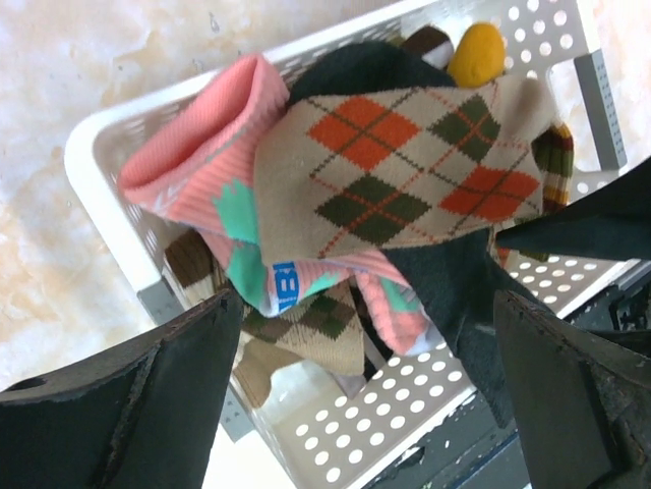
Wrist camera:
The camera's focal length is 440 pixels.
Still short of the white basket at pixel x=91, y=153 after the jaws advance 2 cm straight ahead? Yes.
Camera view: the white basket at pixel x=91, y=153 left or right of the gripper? Pretty sure it's left.
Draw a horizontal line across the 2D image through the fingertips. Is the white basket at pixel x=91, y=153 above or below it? In the 2D image, the white basket at pixel x=91, y=153 is above the fingertips.
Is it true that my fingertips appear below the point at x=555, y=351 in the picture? No.
